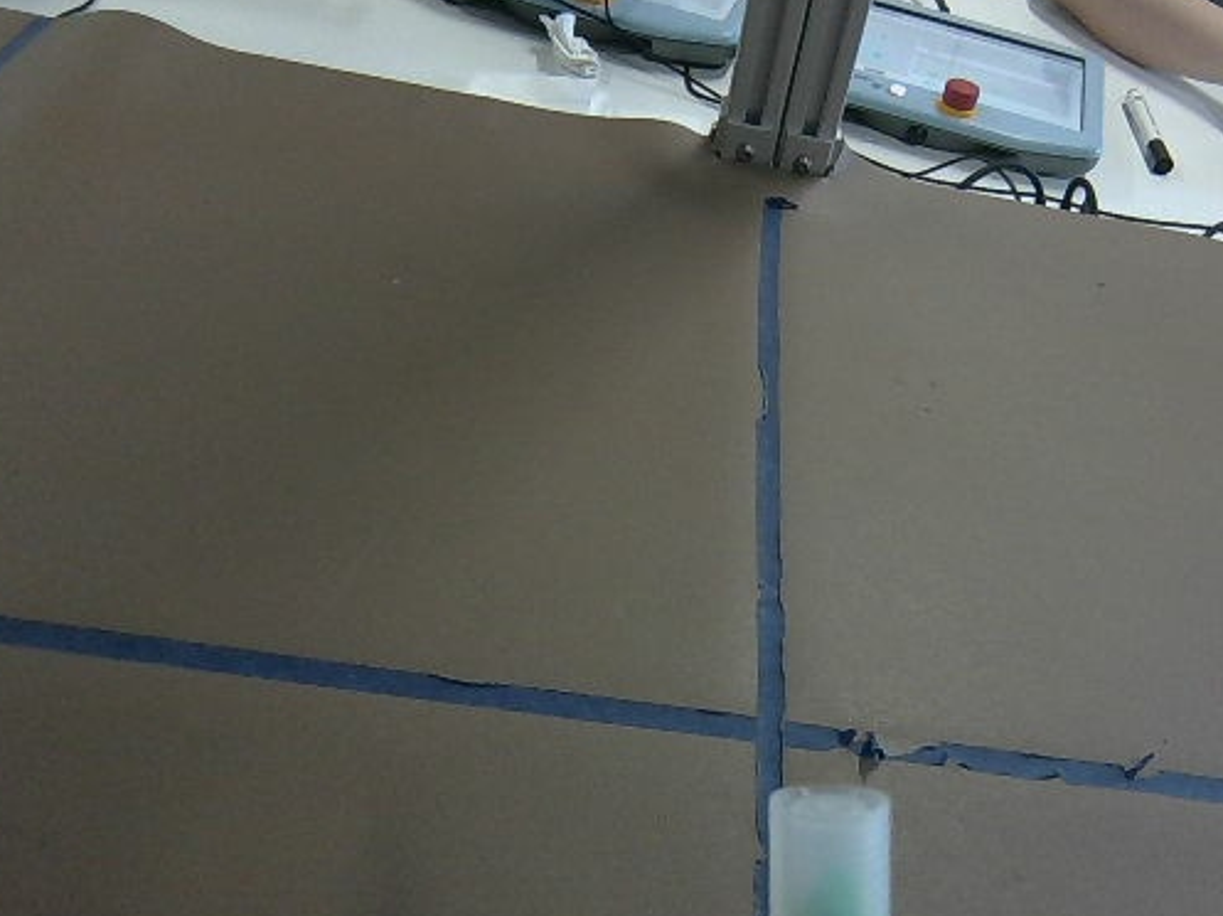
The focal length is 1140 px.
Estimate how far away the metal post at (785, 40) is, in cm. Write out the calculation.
Real size: about 6.1 cm
Opposite edges: (742, 31), (857, 56)
Size in pixels = sqrt((857 - 742)^2 + (56 - 31)^2) = 118 px
Distance = focal length * real size / size in pixels = 1140 * 6.1 / 118 = 58.9 cm
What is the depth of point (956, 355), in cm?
55.7
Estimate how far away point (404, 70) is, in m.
0.86
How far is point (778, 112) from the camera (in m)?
0.61
